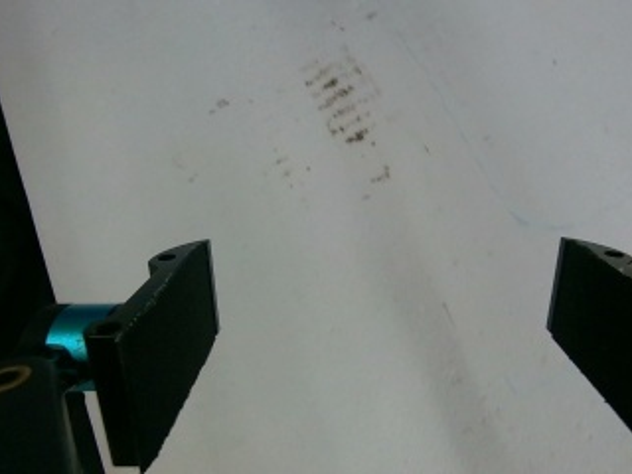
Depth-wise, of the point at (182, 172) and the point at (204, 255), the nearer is the point at (204, 255).
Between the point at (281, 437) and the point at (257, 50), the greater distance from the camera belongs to the point at (257, 50).
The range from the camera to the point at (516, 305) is 25.2 centimetres.
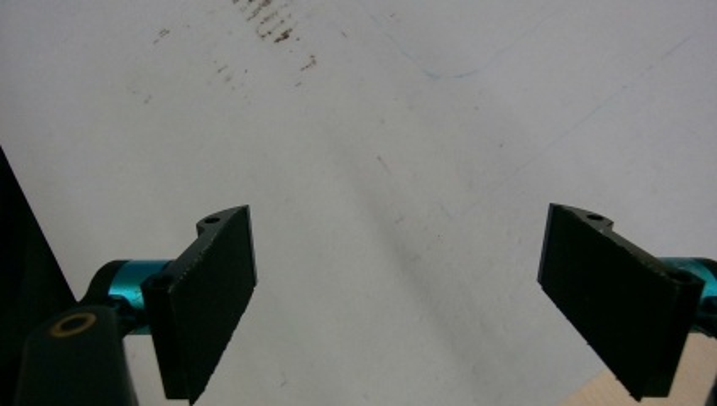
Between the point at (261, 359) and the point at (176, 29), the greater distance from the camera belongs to the point at (176, 29).
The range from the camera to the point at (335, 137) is 26.3 centimetres.
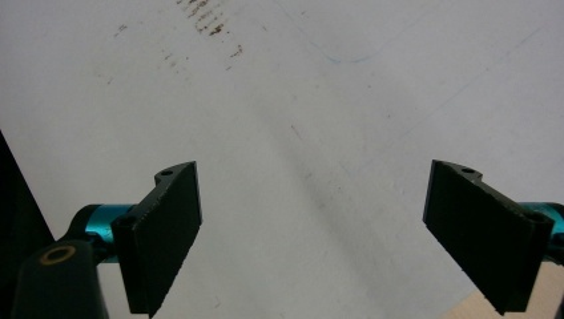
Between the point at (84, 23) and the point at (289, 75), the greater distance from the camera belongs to the point at (84, 23).
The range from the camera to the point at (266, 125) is 25.7 centimetres.
